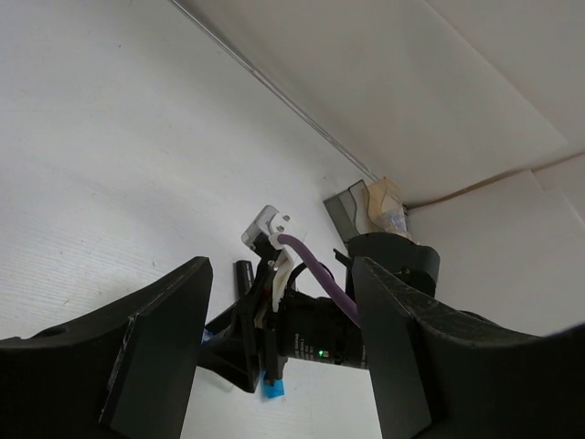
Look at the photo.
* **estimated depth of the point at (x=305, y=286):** 567 millimetres.
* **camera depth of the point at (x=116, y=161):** 392 millimetres.
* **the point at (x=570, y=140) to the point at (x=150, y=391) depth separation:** 722 millimetres.
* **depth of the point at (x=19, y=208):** 307 millimetres.
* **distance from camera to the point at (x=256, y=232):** 280 millimetres.
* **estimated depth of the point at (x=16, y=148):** 321 millimetres.
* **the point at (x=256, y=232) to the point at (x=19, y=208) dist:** 211 millimetres.
